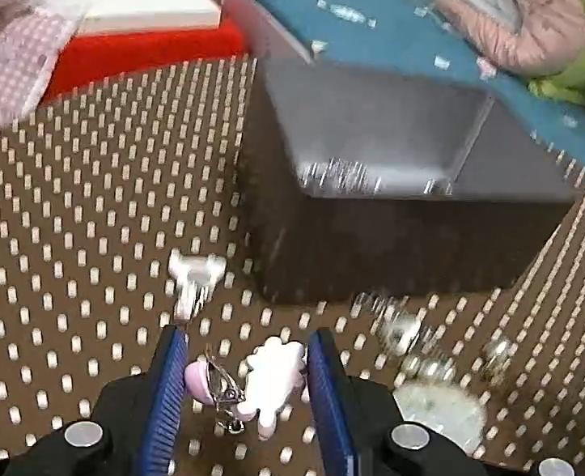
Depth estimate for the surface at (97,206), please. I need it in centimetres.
~22.4cm
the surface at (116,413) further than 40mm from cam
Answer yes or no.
yes
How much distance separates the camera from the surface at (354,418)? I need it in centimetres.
~8.7cm
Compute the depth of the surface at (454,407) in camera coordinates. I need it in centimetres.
~18.8cm
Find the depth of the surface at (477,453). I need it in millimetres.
~180mm
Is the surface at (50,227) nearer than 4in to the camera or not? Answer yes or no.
no
